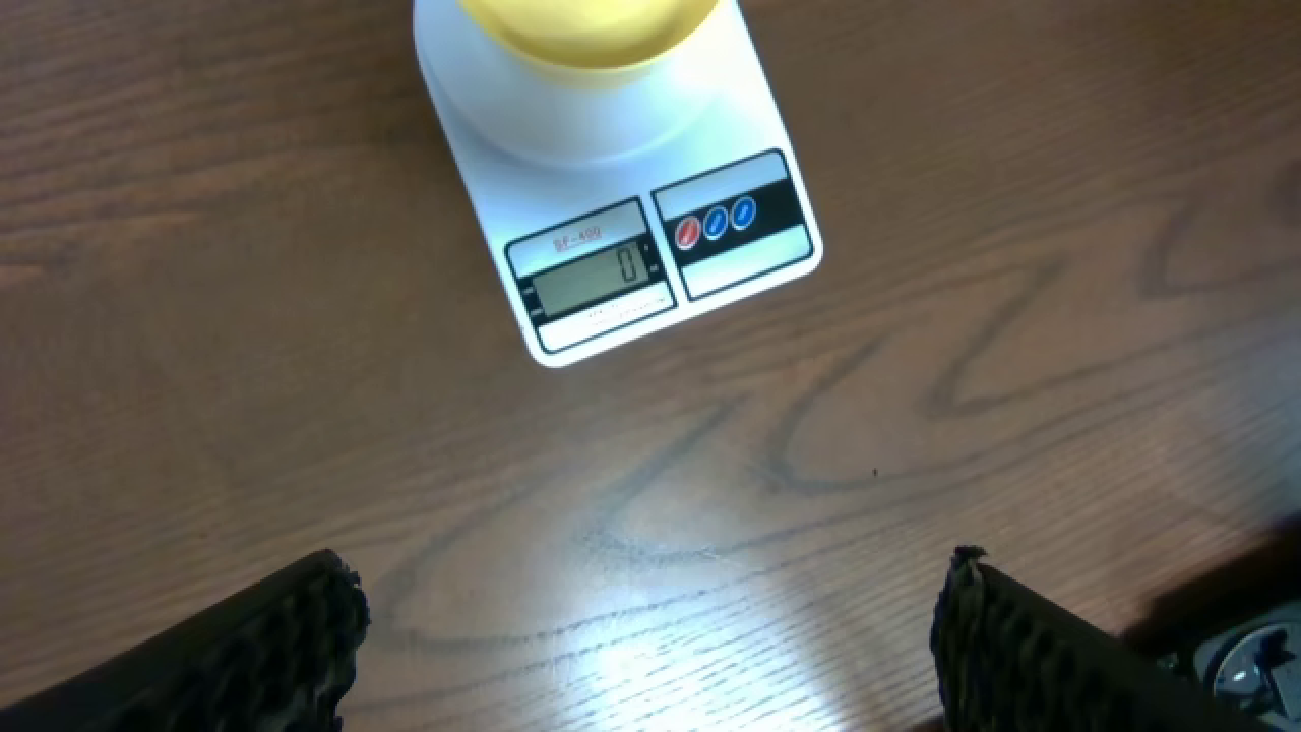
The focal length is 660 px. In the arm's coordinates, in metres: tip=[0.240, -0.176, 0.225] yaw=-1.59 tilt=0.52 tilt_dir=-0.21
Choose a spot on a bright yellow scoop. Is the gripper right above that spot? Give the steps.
Bright yellow scoop: at (580, 33)
Spot straight below the gripper: (600, 460)
Error right in the picture ≈ -0.013 m
Error up in the picture ≈ 0.185 m
Picture right, in the arm's axes = (cos(yaw), sin(yaw)) = (cos(-1.59), sin(-1.59)) = (-0.019, -1.000)
Picture up, in the arm's axes = (-sin(yaw), cos(yaw)) = (1.000, -0.019)
Move = error right × picture right + error up × picture up = -0.013 × (-0.019, -1.000) + 0.185 × (1.000, -0.019) = (0.185, 0.009) m
Target = tip + move = (0.240, -0.176) + (0.185, 0.009) = (0.425, -0.167) m
Distance to move = √(0.185² + 0.009²) = 0.185 m
Lined up (within 0.02 m)? 0.185 ≥ 0.02, so no
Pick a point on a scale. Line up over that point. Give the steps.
Scale: at (635, 184)
Spot straight below the gripper: (600, 460)
Error right in the picture ≈ 0.014 m
Error up in the picture ≈ 0.130 m
Picture right, in the arm's axes = (cos(yaw), sin(yaw)) = (cos(-1.59), sin(-1.59)) = (-0.019, -1.000)
Picture up, in the arm's axes = (-sin(yaw), cos(yaw)) = (1.000, -0.019)
Move = error right × picture right + error up × picture up = 0.014 × (-0.019, -1.000) + 0.130 × (1.000, -0.019) = (0.130, -0.016) m
Target = tip + move = (0.240, -0.176) + (0.130, -0.016) = (0.370, -0.192) m
Distance to move = √(0.130² + (-0.016)²) = 0.131 m
Lined up before the move (within 0.02 m)? 0.131 ≥ 0.02, so no
